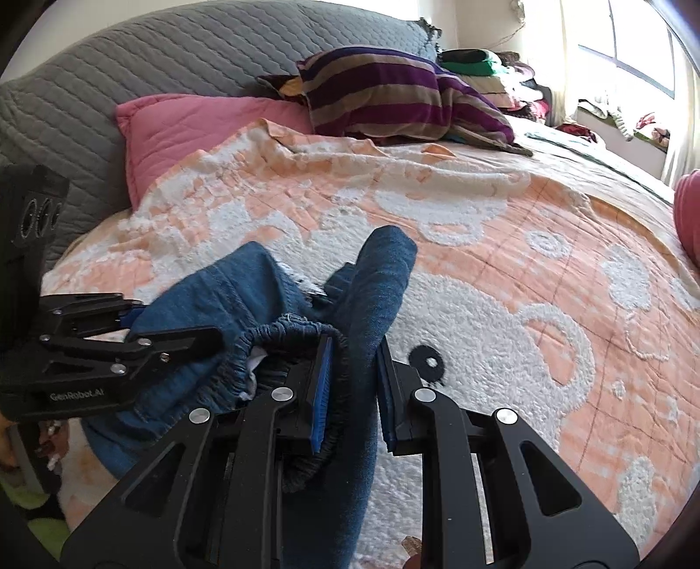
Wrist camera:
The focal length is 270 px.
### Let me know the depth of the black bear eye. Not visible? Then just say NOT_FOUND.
178 mm

